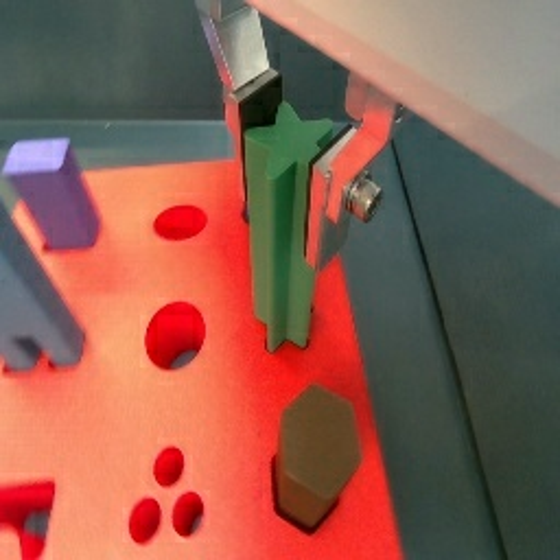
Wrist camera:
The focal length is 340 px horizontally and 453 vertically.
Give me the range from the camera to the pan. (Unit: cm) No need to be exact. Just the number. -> Pan not found
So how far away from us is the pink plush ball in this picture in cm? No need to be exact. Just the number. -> Pink plush ball not found
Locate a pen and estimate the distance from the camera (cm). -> Not found
